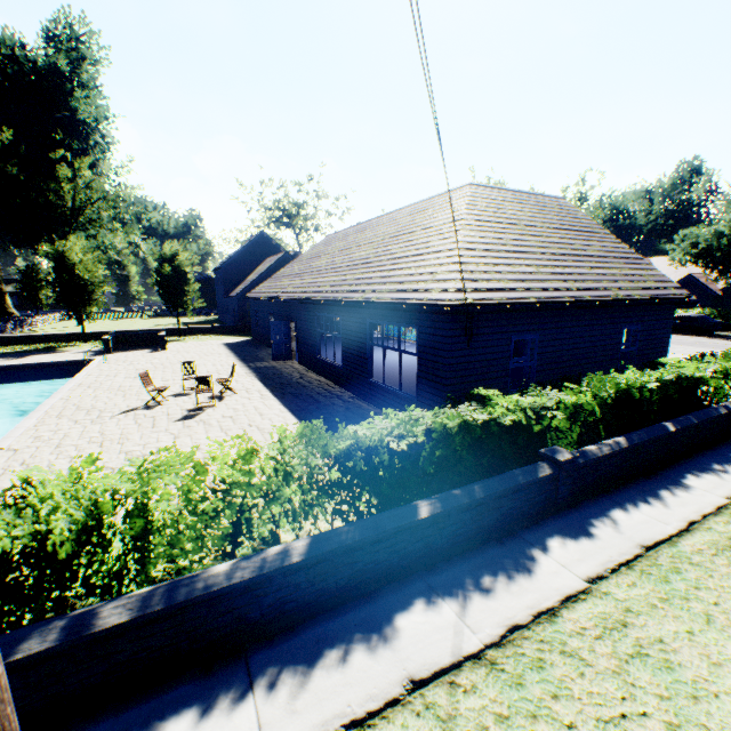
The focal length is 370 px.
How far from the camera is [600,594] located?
175 inches

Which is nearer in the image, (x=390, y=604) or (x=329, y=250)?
(x=390, y=604)

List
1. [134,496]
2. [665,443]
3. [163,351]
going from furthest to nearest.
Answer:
[163,351]
[665,443]
[134,496]

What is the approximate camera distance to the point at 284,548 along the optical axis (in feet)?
13.8

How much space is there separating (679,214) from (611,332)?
83.2 meters

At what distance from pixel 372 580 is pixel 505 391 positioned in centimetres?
652

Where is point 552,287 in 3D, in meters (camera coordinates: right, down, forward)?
(5.15, -2.16, 10.08)

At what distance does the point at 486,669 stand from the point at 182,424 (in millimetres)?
9734

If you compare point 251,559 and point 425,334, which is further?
point 425,334

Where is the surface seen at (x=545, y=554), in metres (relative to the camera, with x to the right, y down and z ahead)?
(2.53, 2.66, 5.14)

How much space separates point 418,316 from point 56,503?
776cm

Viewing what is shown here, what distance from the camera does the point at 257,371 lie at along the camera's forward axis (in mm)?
17656

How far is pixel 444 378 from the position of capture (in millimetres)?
8750

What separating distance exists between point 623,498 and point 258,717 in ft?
21.2

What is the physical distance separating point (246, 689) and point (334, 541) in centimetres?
152

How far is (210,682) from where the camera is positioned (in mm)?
3496

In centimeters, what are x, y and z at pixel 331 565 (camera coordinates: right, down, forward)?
(-40, 241, 439)

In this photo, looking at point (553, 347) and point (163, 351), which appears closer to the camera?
point (553, 347)

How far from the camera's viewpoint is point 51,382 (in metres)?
21.0

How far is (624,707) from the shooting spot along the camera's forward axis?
3.24m

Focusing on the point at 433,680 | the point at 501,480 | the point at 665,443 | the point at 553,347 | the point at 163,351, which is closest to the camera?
the point at 433,680

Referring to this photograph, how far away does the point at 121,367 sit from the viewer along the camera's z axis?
62.7 feet

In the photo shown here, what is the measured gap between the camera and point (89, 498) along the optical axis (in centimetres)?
403
